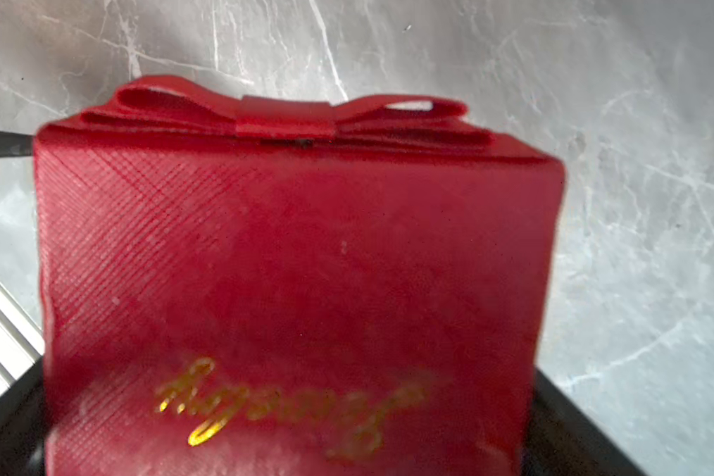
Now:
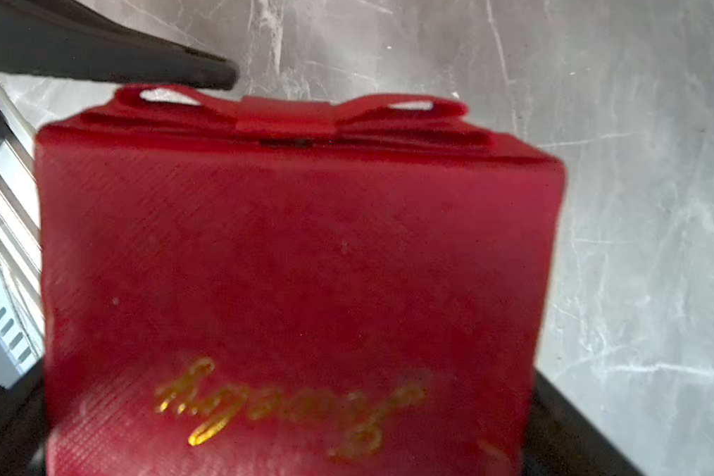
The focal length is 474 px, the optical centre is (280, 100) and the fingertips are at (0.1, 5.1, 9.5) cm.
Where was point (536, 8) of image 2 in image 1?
[374, 68]
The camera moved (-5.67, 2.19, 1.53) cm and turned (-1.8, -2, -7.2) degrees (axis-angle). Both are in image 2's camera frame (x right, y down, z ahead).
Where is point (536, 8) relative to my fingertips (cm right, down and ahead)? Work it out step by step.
In image 1: (374, 68)
Lens distortion: small
With the camera's turn undone = (374, 68) rotated by (1.8, 2, 7.2) degrees = (396, 66)
Shift in x = 396 − 536 = -140 px
Pixels from centre = 396 − 280 = 116 px
Depth = (focal length × move right − pixels from centre × move ahead) / shift = (474 × (-5.67) − 116 × 1.53) / (-140) = (-2687.58 − 177.48) / (-140) = -2865.06 / (-140) = 20.5 cm
Right of the camera ≈ 11.1 cm
Down from the camera ≈ -3.7 cm
From the fingertips = (right, down, depth) − fingertips = (11.1, -3.7, 20.5) − (0.1, 5.1, 9.5) = (11.0, -8.8, 11.0) cm
Would the fingertips close on that exact spot? no
